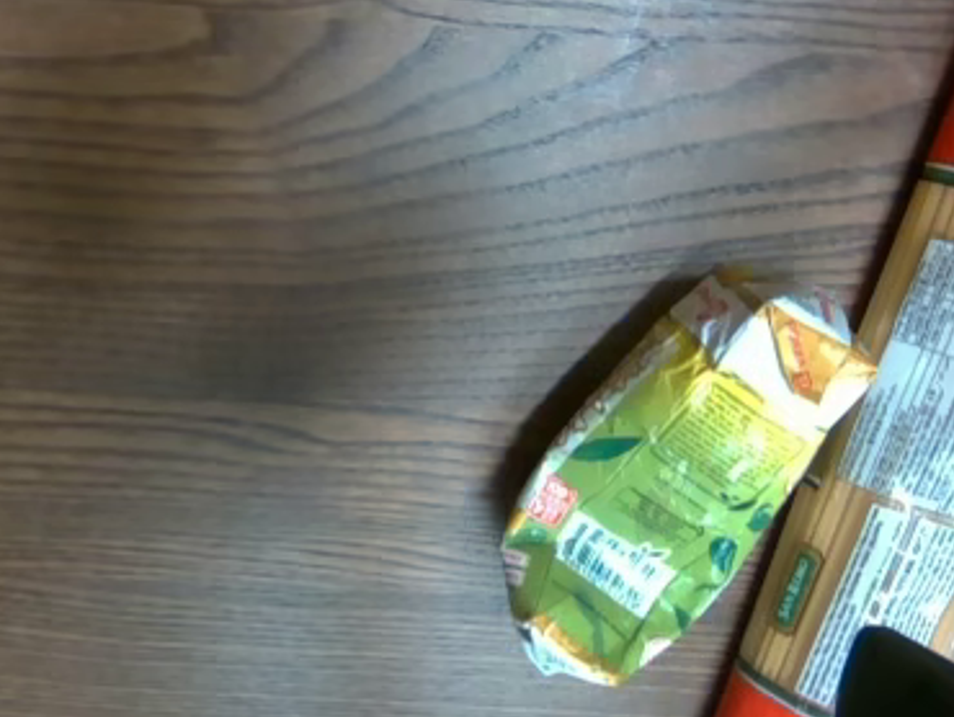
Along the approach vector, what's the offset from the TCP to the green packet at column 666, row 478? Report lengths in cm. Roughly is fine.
Approx. 14 cm.
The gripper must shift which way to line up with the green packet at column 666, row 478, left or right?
Right.
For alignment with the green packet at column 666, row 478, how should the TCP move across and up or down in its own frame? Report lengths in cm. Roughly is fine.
8 cm right / 6 cm down.
